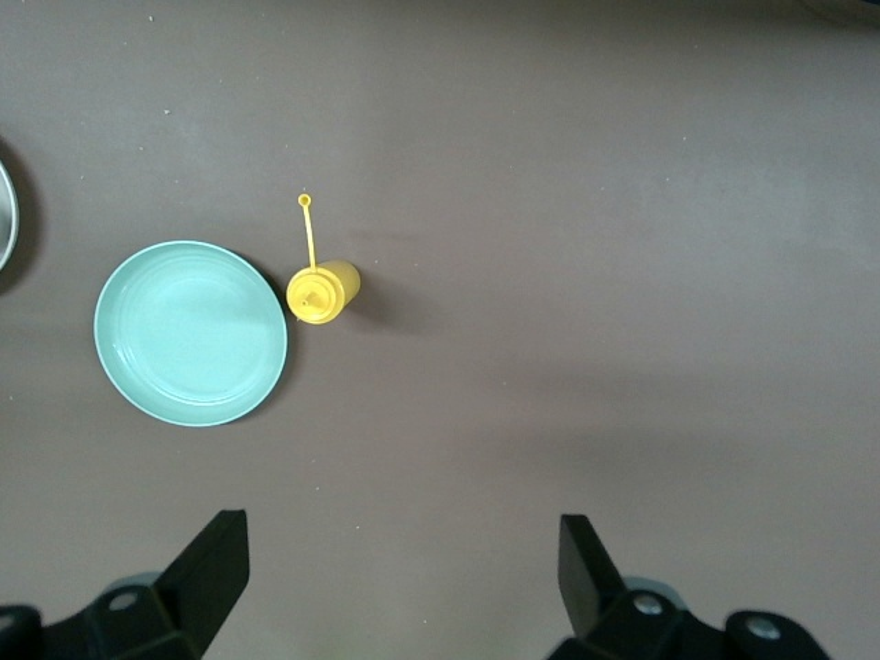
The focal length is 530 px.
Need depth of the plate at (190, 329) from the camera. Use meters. 0.573 m
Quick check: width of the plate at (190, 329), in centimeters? 19.9 cm
